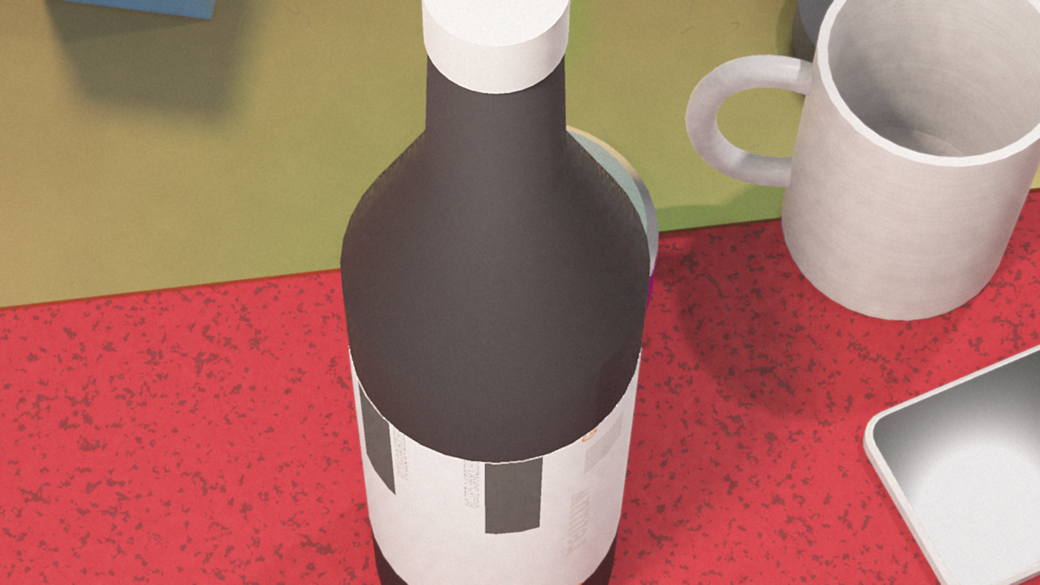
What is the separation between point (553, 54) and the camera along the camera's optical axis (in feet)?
1.528

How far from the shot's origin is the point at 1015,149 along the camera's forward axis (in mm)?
678

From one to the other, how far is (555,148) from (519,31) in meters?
0.050

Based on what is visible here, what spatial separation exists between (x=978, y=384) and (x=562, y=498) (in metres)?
0.196

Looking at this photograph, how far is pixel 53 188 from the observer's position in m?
0.783

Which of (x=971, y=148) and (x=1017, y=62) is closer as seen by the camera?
(x=1017, y=62)

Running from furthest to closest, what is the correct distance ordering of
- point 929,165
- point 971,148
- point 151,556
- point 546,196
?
point 971,148 > point 151,556 > point 929,165 > point 546,196

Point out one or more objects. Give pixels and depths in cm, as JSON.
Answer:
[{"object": "mug", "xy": [876, 191], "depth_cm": 69.8}]

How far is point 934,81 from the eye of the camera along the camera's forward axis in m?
0.765

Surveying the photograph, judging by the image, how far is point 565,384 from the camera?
0.545 metres

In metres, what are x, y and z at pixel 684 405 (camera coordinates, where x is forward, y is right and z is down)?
(0.749, 0.054, 0.037)

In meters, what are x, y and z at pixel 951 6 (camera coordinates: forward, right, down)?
(0.728, 0.137, -0.091)

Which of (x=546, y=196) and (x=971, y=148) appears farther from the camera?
(x=971, y=148)

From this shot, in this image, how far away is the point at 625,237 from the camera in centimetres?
54.7

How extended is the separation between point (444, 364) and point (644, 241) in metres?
0.061

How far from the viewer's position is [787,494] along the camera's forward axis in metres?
0.735

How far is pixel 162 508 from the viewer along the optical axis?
0.730 meters

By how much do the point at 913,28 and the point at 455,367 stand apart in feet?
0.878
